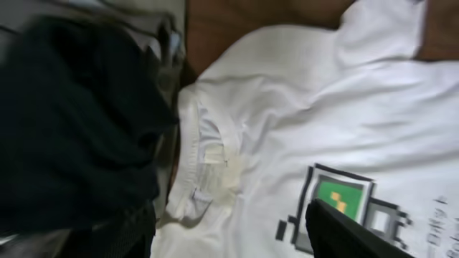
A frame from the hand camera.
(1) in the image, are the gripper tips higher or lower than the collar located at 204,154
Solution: Lower
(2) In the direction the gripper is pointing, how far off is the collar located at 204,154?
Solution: 6.9 inches
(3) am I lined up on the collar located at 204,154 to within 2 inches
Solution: Nope
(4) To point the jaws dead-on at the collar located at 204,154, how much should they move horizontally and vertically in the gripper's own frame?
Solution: 1.3 inches left, then 3.2 inches down
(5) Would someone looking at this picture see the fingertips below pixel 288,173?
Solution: Yep
